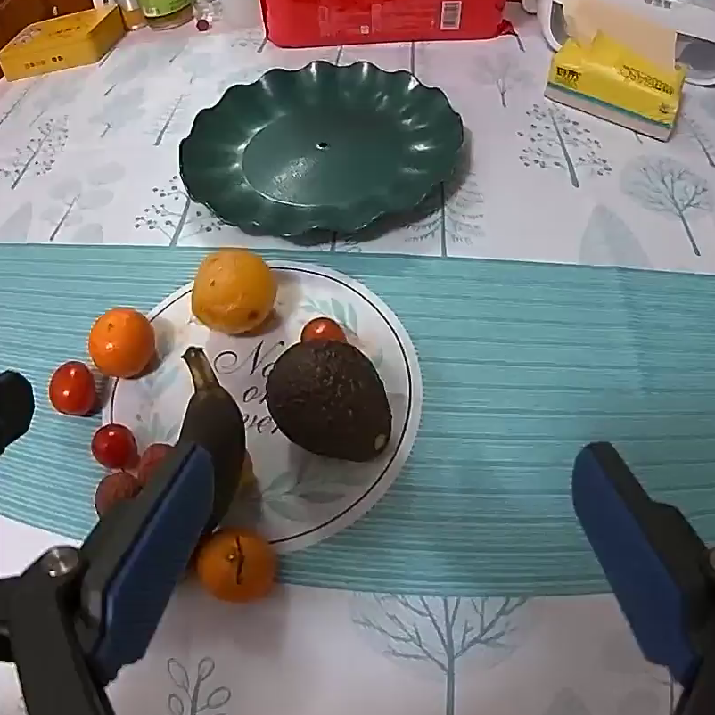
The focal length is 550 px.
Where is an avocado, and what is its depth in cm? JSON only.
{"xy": [328, 405], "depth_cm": 26.7}
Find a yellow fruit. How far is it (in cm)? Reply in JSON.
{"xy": [234, 288], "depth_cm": 32.4}
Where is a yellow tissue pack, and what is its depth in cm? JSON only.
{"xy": [605, 79], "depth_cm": 47.1}
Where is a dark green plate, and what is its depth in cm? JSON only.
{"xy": [318, 147], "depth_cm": 46.1}
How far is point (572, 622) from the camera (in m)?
0.24
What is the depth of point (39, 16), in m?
1.47
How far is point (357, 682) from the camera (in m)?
0.22
